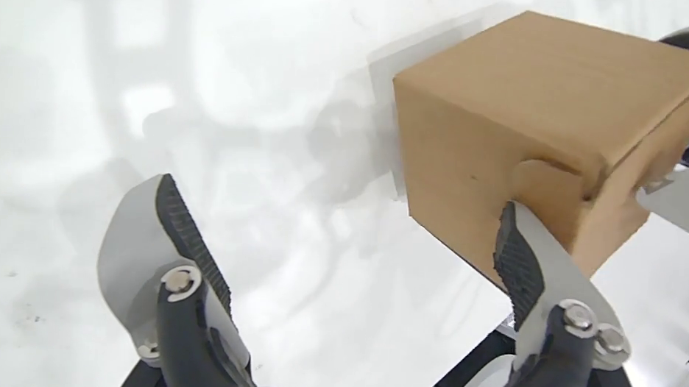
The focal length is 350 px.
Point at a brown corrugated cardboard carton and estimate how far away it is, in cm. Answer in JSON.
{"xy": [552, 115], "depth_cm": 10.7}
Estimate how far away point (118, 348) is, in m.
0.158
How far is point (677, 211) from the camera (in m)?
0.113
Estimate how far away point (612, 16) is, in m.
0.215
